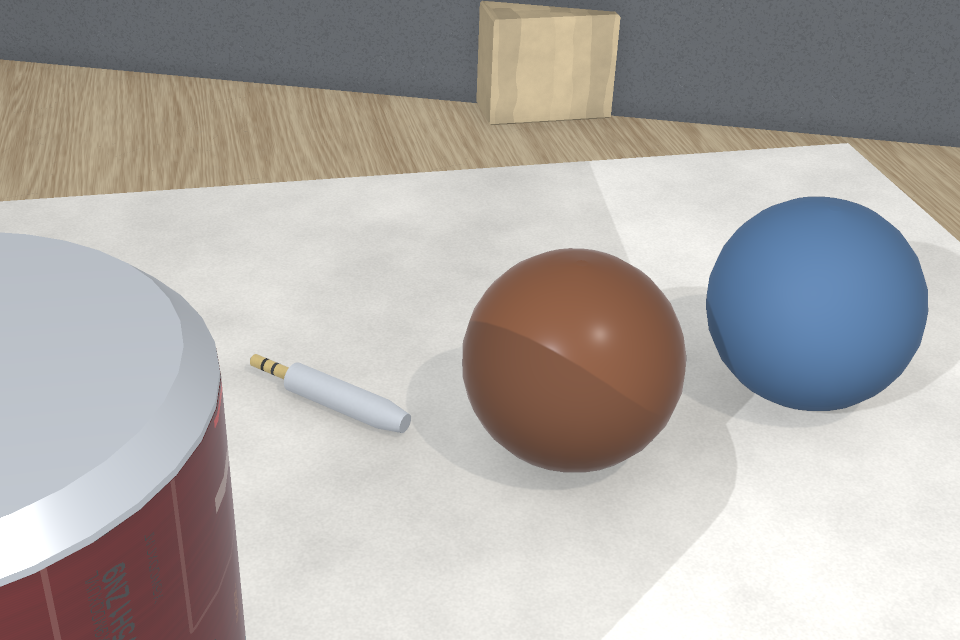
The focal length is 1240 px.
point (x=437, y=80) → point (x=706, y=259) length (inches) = 85.2
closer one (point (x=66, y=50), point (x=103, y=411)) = point (x=103, y=411)
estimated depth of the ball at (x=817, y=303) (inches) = 11.7
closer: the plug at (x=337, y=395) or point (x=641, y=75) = plug at (x=337, y=395)
